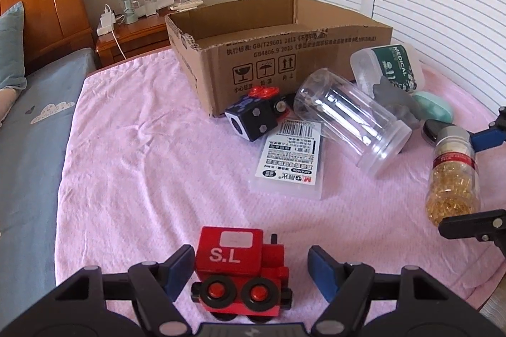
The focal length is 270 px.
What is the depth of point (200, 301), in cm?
12.3
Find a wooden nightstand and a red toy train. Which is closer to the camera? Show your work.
Wooden nightstand: at (146, 35), depth: about 77.2 cm
Red toy train: at (241, 272), depth: about 12.9 cm
Compare the depths: 12.9 < 77.2
Closer to the camera: red toy train
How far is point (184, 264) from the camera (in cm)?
12.2
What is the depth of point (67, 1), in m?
0.652
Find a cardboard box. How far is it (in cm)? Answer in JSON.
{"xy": [231, 48], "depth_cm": 21.3}
